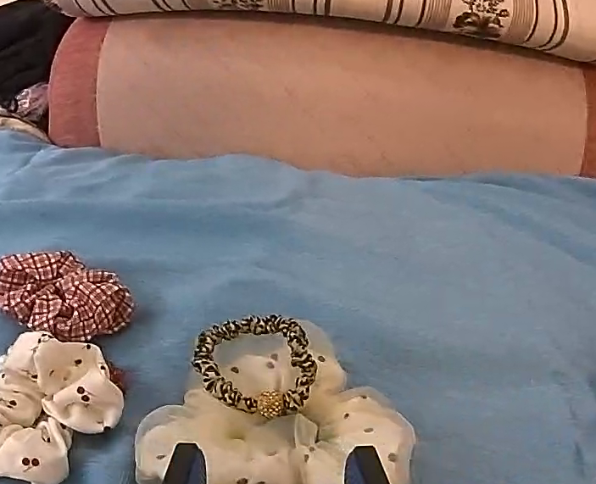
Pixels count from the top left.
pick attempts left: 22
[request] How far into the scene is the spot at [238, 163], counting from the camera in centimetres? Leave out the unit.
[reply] 59.2
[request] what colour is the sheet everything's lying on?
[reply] the sheet is blue.
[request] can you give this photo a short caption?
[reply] hair scrunchies laid out on a cloth
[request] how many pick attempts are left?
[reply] 22 attempts
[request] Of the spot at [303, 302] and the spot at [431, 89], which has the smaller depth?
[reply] spot at [303, 302]
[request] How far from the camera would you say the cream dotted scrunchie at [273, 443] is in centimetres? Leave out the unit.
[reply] 21.6
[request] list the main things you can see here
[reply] scrunchies, a cloth, gripper tips, rolled or padded fabric
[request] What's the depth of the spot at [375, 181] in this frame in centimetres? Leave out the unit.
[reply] 56.7
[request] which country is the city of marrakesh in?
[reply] morocco
